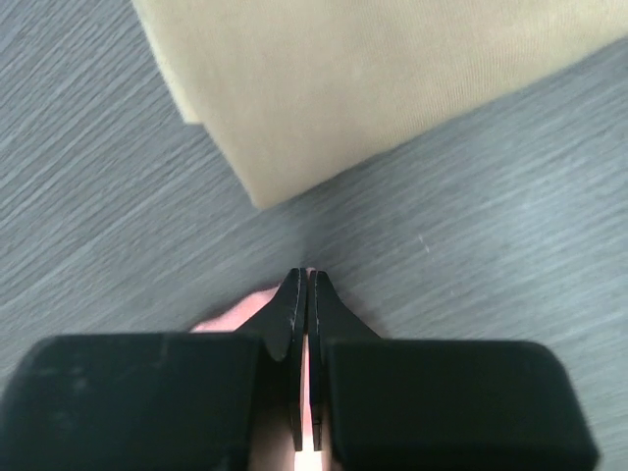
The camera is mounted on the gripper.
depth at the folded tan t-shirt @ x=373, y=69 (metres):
0.111
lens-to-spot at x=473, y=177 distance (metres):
0.135
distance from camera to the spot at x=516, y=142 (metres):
0.130
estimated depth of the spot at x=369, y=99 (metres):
0.113
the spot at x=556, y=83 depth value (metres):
0.124
